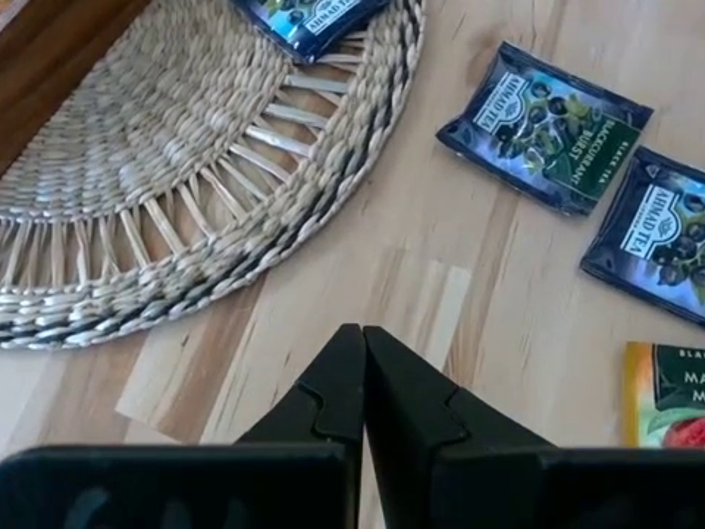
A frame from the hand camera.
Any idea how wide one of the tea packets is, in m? 0.070 m
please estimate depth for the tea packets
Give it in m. 0.218 m
